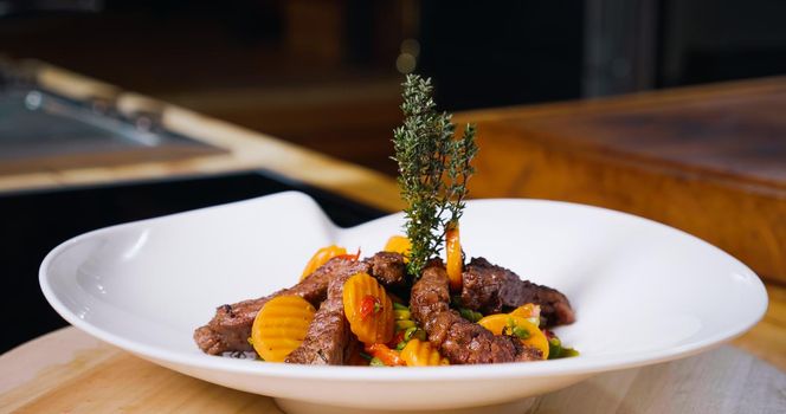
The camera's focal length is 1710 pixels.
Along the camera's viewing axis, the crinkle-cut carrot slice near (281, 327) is 694 mm out.
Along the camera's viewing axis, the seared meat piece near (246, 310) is 717 mm out.
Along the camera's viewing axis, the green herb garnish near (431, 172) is 703 mm out.
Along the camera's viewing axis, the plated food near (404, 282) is 714 mm out.
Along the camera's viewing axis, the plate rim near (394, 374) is 608 mm out.
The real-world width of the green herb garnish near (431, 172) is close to 29 mm.
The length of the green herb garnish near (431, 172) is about 81 mm.
